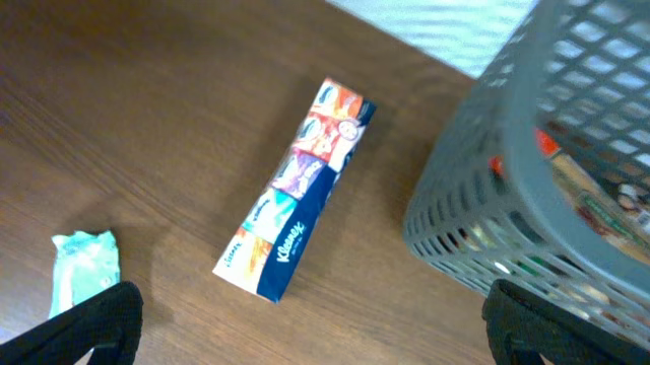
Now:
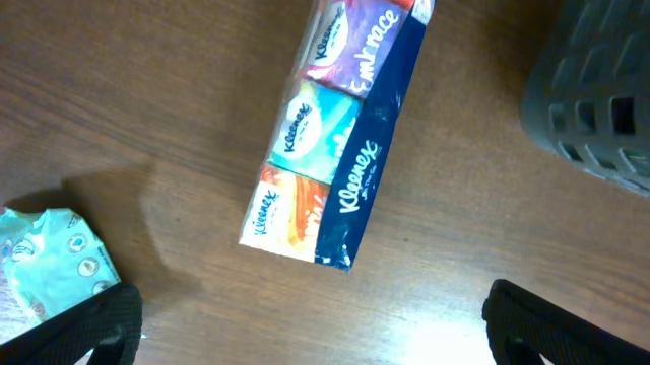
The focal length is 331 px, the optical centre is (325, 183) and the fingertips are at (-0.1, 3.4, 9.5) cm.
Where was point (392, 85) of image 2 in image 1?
[316, 197]
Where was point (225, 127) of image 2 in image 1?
[220, 212]
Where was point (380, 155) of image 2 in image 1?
[305, 232]
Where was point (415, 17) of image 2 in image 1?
[330, 166]
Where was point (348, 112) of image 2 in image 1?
[290, 205]
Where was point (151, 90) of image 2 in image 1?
[185, 185]
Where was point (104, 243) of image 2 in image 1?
[120, 271]
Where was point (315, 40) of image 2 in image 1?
[279, 169]
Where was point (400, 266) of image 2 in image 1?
[318, 327]
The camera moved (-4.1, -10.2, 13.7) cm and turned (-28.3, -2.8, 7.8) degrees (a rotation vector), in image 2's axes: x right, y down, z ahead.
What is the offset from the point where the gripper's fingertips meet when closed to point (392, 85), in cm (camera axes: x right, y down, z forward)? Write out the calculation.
Same point in image 1: (316, 197)
Lens distortion: small
With the camera's turn undone = (316, 197) rotated by (28.3, 2.8, -7.8) degrees = (322, 23)
Disparity in x = 322 − 392 = -70 px
Pixels from centre = 322 − 325 = -3 px
Depth = (focal length × move right − pixels from centre × move ahead) ÷ disparity = (331 × (-4.1) − (-3) × 13.7) ÷ (-70) = (-1357.1 − (-41.1)) ÷ (-70) = -1316 ÷ (-70) = 18.8 cm
Right of the camera = (x − centre x) × depth ÷ focal length = (392 − 325) × 18.8 ÷ 331 = 3.8 cm
Down from the camera = (y − centre y) × depth ÷ focal length = (85 − 183) × 18.8 ÷ 331 = -5.6 cm
Offset = (right, down, depth) − fingertips = (3.8, -5.6, 18.8) − (-0.1, 3.4, 9.5) = (3.9, -9.0, 9.3) cm
Is that point where the fingertips would close? no
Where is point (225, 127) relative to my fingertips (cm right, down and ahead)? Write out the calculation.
Same point in image 1: (220, 212)
Lens distortion: small
With the camera's turn undone = (220, 212) rotated by (28.3, 2.8, -7.8) degrees = (224, 56)
Disparity in y = 56 − 127 = -71 px
Pixels from centre = 56 − 183 = -127 px
Depth = (focal length × move down − pixels from centre × move ahead) ÷ disparity = (331 × (-10.2) − (-127) × 13.7) ÷ (-71) = (-3376.2 − (-1739.9)) ÷ (-71) = -1636.3 ÷ (-71) = 23.0 cm
Right of the camera = (x − centre x) × depth ÷ focal length = (225 − 325) × 23.0 ÷ 331 = -6.9 cm
Down from the camera = (y − centre y) × depth ÷ focal length = (127 − 183) × 23.0 ÷ 331 = -3.9 cm
Offset = (right, down, depth) − fingertips = (-6.9, -3.9, 23.0) − (-0.1, 3.4, 9.5) = (-6.8, -7.3, 13.5) cm
Is that point where the fingertips would close? no
